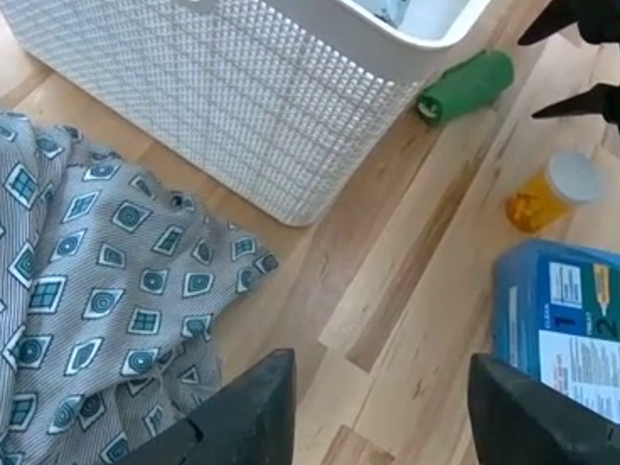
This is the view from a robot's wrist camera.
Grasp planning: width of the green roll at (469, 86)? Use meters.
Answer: 0.042 meters
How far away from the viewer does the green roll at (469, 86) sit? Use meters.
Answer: 0.469 meters
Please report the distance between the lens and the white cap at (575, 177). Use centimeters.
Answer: 41.2 centimeters
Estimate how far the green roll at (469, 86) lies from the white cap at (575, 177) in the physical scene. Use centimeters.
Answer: 12.6 centimeters
